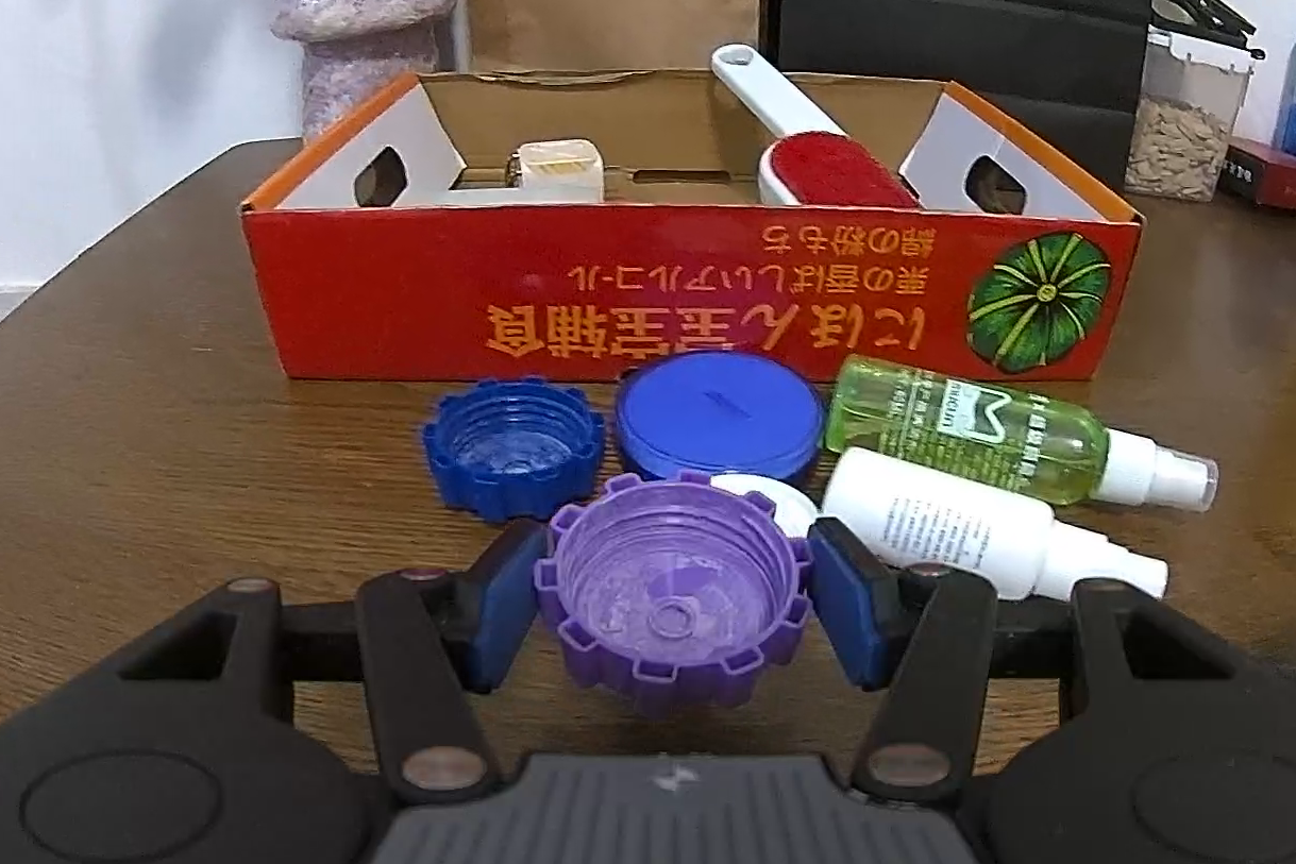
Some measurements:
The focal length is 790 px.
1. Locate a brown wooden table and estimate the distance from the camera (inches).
(153, 461), 9.4 inches
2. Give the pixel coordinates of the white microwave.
I can't see the white microwave here.
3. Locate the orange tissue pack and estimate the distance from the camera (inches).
I'd need a view that shows the orange tissue pack, and this one doesn't.
